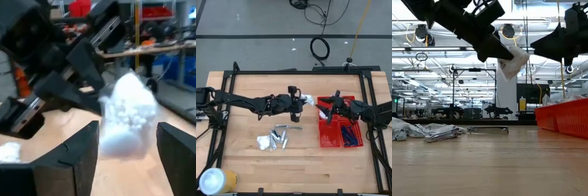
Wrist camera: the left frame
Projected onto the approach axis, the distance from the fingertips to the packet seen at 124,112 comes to 0.9 in.
